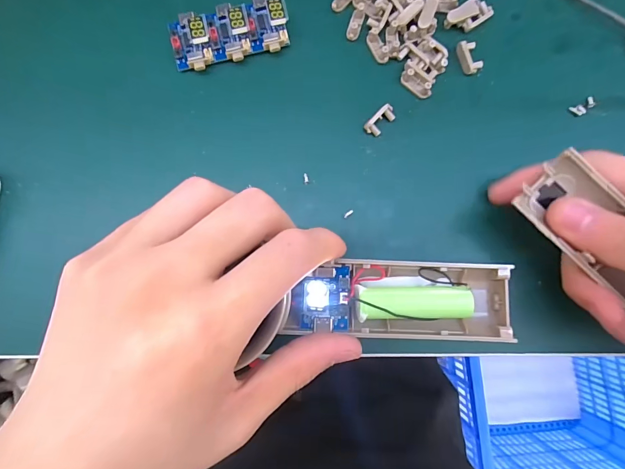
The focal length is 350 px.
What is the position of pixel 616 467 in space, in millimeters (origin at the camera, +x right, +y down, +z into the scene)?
(594, 456, 696)

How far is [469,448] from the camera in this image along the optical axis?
637mm

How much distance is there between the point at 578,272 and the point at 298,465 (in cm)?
26.7

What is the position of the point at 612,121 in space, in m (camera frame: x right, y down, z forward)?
(0.171, -0.065, 0.203)

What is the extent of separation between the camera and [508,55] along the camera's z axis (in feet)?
0.67

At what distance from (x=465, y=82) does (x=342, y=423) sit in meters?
0.30

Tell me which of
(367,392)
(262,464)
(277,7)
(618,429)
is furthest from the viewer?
(618,429)

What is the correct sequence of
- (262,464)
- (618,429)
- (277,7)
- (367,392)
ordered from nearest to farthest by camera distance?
(277,7)
(262,464)
(367,392)
(618,429)

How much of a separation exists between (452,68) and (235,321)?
18.7 centimetres

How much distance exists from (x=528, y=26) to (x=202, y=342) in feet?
0.80

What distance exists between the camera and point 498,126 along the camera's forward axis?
0.658ft

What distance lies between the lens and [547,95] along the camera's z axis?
203mm

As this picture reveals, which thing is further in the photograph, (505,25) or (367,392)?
(367,392)

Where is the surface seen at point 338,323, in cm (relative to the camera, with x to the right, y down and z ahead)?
(1.2, 4.1, 15.8)

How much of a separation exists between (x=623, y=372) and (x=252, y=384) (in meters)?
0.93

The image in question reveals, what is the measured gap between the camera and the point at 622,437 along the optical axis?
75.5 centimetres

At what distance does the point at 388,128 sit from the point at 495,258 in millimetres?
93

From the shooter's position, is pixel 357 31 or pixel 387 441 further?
pixel 387 441

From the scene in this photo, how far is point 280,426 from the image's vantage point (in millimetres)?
311

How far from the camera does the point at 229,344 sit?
0.354 feet

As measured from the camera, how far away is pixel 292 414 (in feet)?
1.04

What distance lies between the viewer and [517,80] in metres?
0.20

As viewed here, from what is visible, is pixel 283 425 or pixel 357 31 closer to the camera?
pixel 357 31
